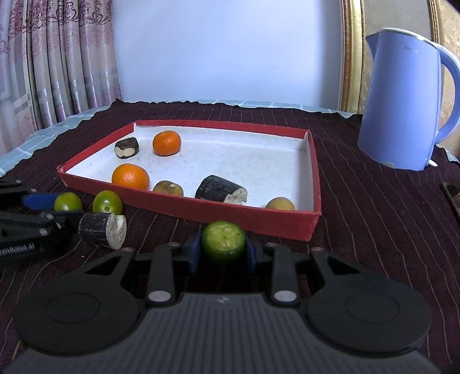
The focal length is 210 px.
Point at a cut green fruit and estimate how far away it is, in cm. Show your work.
Position in the image: (223, 239)
Edge pixels: (216, 262), (229, 222)
Span in pixels = √((229 - 216)² + (262 - 222)²) = 42 px
Physical span ≈ 2.7 cm
Depth = focal length × physical span / span in pixels = 210 × 2.7 / 42 = 13.5 cm
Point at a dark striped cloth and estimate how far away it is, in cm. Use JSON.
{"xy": [374, 230], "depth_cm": 16.6}
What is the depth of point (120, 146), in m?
0.308
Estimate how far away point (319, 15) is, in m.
0.561
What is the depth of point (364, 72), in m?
0.528
